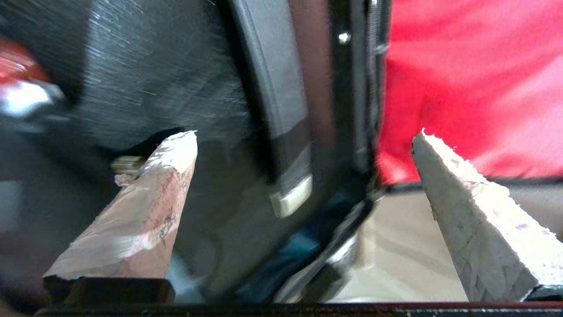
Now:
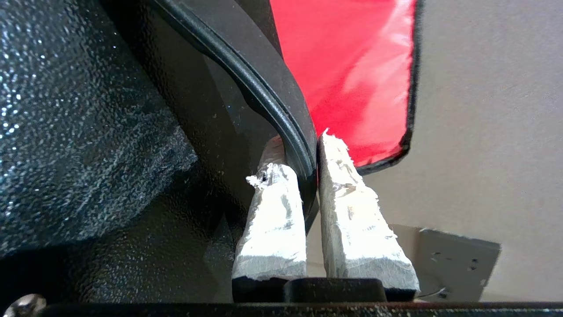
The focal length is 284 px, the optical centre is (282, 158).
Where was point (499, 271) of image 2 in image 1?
out of view
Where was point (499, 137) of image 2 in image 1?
out of view
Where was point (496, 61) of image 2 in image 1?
out of view
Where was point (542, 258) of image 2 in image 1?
out of view
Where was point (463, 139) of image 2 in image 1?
out of view
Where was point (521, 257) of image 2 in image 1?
out of view
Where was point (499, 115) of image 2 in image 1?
out of view
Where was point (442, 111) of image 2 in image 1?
out of view
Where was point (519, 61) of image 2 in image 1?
out of view
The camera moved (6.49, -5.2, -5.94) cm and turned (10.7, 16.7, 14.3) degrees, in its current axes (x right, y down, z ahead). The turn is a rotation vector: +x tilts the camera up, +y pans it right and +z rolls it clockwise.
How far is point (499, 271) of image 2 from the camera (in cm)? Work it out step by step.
Same point in image 1: out of view, so can't triangulate
Estimated depth ≈ 39.9 cm
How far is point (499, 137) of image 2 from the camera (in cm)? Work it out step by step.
Same point in image 1: out of view, so can't triangulate
Estimated depth ≈ 28.8 cm
